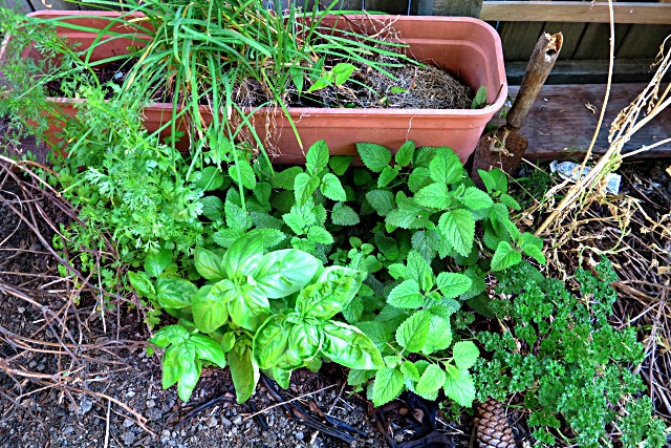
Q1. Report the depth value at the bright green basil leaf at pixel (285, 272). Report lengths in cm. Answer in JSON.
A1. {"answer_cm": 83.2}

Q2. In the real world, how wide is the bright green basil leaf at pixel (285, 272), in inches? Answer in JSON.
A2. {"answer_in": 1.8}

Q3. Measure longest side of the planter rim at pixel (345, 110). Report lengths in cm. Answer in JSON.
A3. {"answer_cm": 55.0}

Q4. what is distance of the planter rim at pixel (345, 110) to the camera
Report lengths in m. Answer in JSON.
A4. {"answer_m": 0.925}

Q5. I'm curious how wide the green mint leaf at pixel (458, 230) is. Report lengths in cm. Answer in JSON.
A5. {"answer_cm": 3.7}

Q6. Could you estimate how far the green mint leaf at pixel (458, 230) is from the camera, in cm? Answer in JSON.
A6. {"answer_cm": 90.5}

